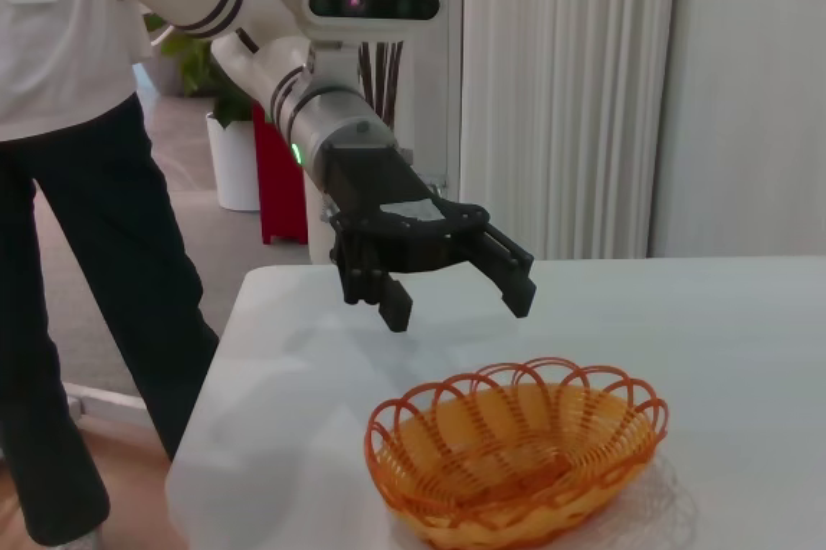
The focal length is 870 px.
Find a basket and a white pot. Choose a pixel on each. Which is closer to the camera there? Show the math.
Basket: pixel (497, 458), depth ~ 49.2 cm
White pot: pixel (235, 141), depth ~ 352.7 cm
Compare the depths: 49.2 < 352.7
Closer: basket
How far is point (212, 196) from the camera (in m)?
3.910
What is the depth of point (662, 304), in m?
0.746
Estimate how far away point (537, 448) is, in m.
0.497
